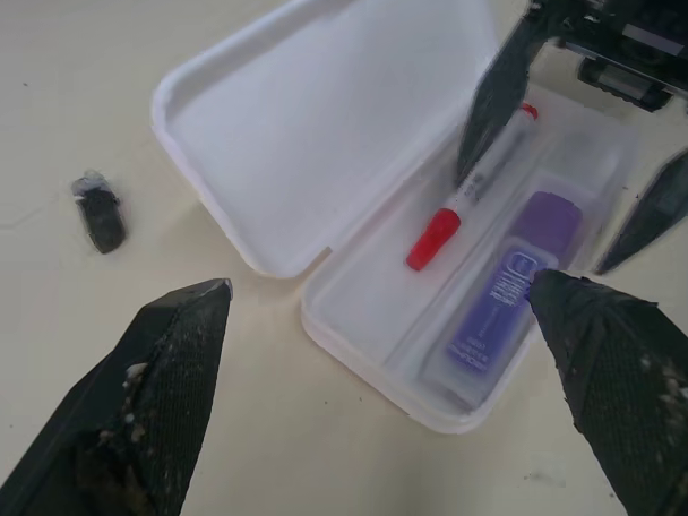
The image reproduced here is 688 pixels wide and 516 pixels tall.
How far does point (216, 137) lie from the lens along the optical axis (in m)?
0.160

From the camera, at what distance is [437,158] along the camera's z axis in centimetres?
24.5

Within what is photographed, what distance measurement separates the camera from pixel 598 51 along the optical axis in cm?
16.2

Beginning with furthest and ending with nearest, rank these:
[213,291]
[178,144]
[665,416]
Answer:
[178,144] → [213,291] → [665,416]

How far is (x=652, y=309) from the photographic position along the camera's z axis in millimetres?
74

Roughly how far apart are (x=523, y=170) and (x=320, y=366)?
0.501 ft

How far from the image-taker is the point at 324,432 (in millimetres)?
170

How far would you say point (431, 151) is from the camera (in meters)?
0.245

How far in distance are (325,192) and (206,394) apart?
12.7 centimetres

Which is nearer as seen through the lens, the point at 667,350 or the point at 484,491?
the point at 667,350

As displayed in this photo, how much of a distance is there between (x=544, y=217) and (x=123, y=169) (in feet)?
0.724

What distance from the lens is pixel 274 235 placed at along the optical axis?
184 millimetres

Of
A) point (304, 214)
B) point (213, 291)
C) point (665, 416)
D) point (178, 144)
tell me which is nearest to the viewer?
point (665, 416)

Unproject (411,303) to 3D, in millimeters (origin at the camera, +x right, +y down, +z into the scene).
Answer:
(30, 21, 201)

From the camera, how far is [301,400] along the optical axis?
0.584 feet

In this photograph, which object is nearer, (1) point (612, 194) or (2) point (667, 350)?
(2) point (667, 350)

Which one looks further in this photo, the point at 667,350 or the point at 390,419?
the point at 390,419

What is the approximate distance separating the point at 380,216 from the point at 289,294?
61mm

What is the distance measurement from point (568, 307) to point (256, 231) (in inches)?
4.80

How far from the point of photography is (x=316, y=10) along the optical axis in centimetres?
17.8

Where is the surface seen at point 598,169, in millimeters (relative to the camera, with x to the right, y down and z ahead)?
(141, -49, 243)

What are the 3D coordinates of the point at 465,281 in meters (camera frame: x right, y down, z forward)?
(0.057, 0.011, 0.207)
